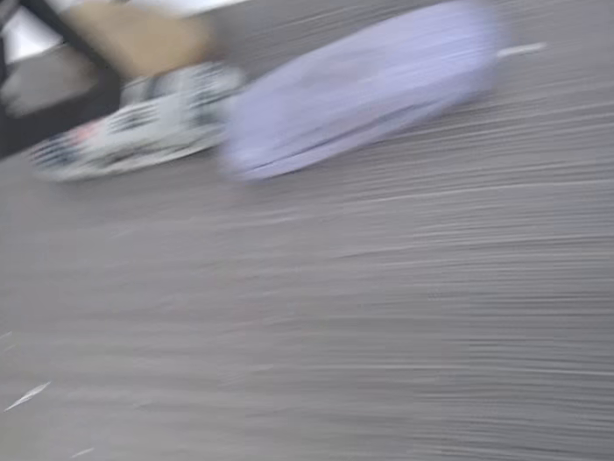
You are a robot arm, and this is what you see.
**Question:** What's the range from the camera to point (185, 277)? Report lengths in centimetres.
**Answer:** Looks like 36.8cm.

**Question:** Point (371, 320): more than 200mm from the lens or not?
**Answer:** yep

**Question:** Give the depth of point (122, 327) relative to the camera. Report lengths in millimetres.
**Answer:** Its depth is about 356mm.

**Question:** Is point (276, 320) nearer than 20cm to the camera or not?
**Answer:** nope

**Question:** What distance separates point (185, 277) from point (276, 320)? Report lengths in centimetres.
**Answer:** Best guess: 7.0cm.

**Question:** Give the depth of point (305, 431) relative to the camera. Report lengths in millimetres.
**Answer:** It's about 296mm away.

